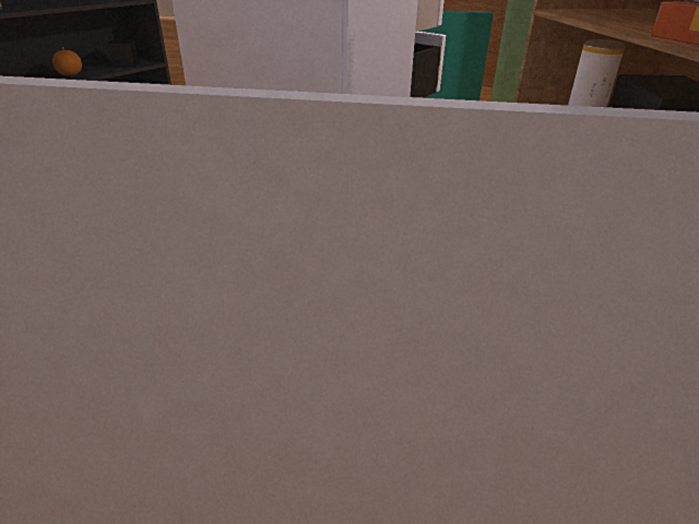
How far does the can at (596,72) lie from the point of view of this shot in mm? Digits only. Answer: 696
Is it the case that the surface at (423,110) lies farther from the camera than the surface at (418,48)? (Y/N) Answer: N
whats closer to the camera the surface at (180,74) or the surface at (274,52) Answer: surface at (274,52)
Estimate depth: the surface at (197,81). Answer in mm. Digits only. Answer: 956
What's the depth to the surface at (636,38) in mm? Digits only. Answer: 589
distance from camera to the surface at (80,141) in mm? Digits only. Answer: 381
